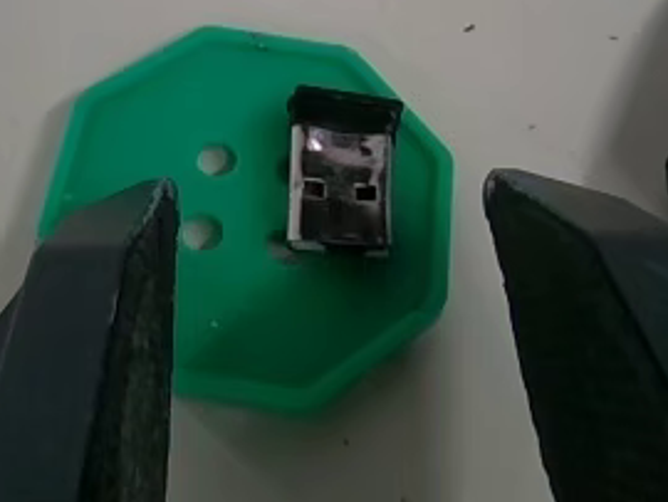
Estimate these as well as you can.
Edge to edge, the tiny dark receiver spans 12 millimetres.
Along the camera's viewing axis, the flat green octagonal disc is 113 millimetres out.
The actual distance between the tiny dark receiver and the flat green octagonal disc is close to 12 millimetres.
